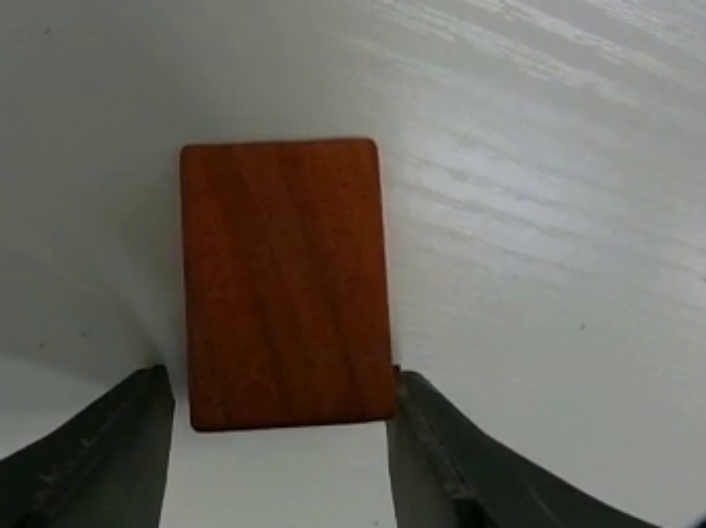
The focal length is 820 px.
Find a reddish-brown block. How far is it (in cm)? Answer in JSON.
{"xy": [283, 220], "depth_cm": 11.9}
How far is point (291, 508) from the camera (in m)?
0.177
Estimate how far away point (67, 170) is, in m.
0.119
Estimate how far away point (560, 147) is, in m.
0.125
